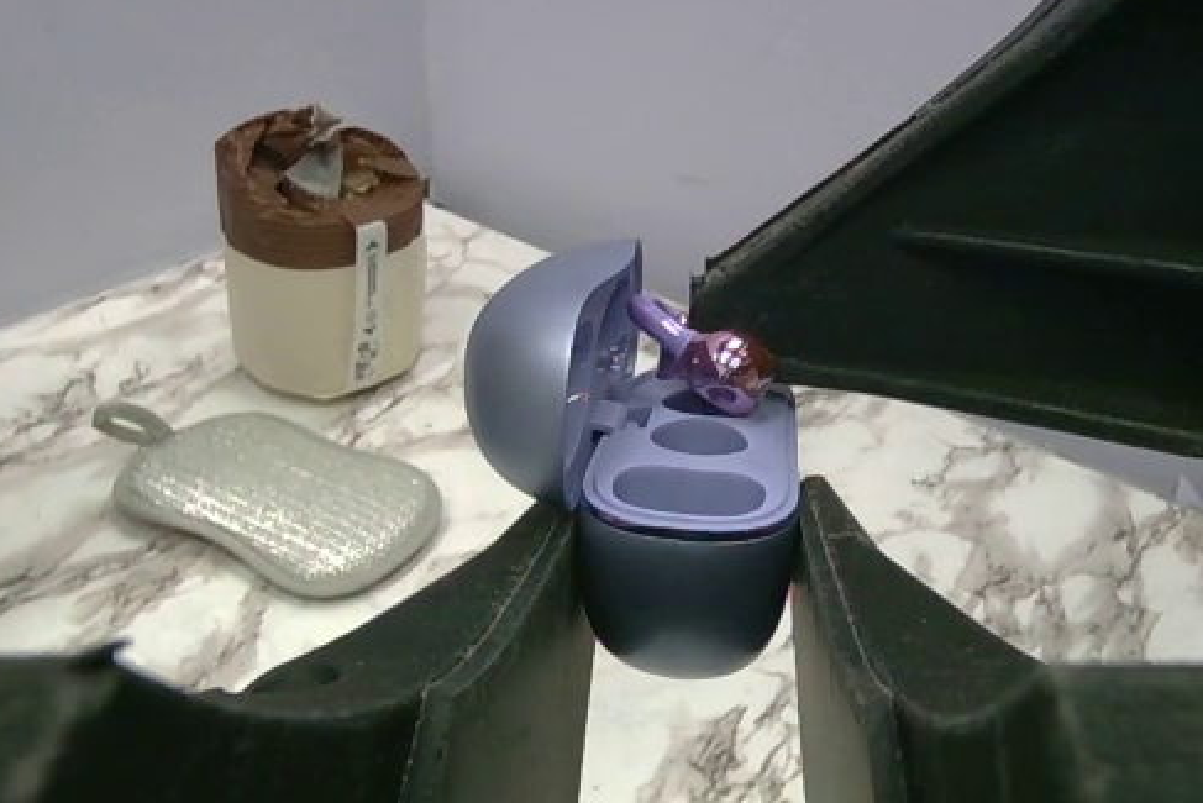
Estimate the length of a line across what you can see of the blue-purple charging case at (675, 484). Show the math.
Real span ~ 5.5 cm
Edge pixels: (538, 265), (770, 636)
Span in pixels = sqrt((770 - 538)**2 + (636 - 265)**2) = 438 px
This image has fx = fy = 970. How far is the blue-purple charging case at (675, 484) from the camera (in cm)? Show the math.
Distance = focal length * real span / span in pixels = 970 * 5.5 / 438 = 12.2 cm
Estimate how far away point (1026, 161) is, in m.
0.13
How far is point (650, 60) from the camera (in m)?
0.71
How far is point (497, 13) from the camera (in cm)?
75.9
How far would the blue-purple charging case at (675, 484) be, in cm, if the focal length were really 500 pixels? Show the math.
Distance = focal length * real span / span in pixels = 500 * 5.5 / 438 = 6.3 cm
